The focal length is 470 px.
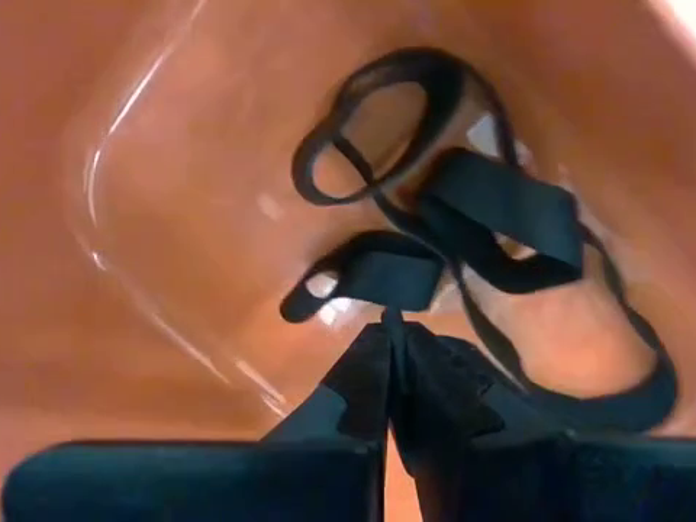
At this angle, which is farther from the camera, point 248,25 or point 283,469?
point 248,25

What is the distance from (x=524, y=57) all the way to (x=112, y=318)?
16.5 cm

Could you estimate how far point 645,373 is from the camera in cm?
16.9

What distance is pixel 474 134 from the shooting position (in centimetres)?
14.9

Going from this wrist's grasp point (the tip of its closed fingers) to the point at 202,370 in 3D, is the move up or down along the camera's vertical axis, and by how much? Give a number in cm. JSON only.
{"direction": "down", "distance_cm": 2.4}

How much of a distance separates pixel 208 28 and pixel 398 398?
0.420 ft

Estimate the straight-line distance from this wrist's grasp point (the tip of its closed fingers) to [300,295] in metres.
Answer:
0.062

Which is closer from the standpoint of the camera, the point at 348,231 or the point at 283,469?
the point at 283,469

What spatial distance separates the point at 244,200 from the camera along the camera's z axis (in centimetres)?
16.7

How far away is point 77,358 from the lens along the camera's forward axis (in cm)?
15.6

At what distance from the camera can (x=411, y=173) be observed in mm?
155

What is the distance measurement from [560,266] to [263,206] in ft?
0.328

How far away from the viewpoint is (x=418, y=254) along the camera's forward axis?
0.161 meters

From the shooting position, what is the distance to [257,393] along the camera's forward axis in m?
0.195

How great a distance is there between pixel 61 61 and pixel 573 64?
14.9 centimetres

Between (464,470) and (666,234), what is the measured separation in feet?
0.442

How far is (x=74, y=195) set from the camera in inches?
6.53

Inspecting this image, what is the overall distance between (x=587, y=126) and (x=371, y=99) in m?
0.068

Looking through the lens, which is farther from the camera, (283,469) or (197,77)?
(197,77)

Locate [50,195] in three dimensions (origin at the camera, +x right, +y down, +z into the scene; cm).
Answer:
(-10.1, -2.2, 15.9)

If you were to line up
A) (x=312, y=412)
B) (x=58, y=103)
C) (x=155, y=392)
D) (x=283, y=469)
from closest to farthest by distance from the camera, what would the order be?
(x=283, y=469) → (x=312, y=412) → (x=58, y=103) → (x=155, y=392)

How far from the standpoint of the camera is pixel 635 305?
16.1 centimetres

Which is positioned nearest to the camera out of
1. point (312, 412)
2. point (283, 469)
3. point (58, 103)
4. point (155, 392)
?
point (283, 469)

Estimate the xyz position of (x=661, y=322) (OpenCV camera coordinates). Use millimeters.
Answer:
(110, 22, 162)

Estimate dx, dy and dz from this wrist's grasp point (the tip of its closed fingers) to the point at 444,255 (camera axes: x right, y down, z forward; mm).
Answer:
(22, -22, 52)

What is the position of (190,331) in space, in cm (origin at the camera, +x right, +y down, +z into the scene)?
(-6.2, 2.8, 18.6)

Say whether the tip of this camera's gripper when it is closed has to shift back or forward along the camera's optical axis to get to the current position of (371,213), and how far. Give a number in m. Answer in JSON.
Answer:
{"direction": "forward", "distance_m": 0.054}
